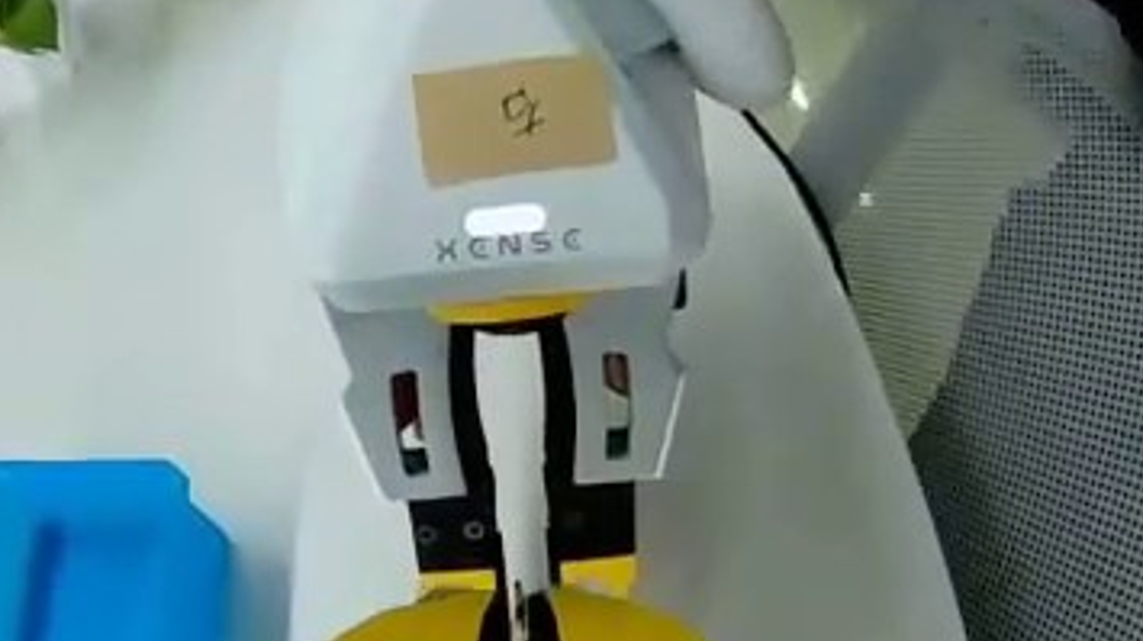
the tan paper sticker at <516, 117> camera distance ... 8.5 centimeters
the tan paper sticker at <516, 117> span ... 2.5 centimeters
